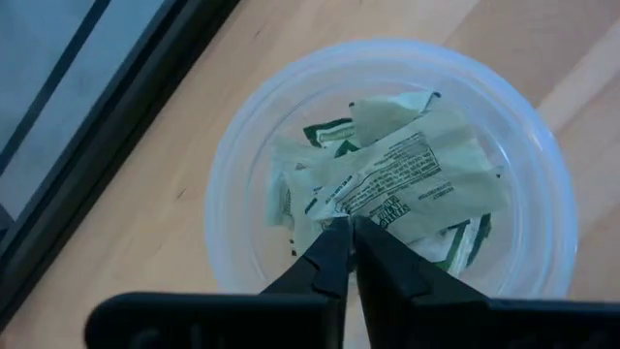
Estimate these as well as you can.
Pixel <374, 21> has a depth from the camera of 151 mm.
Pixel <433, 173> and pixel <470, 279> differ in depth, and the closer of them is pixel <433, 173>.
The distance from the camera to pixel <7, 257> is 198 mm.
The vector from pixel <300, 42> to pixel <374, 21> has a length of 38 mm.
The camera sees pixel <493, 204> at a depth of 102 mm.
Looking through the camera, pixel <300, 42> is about 160 mm away.
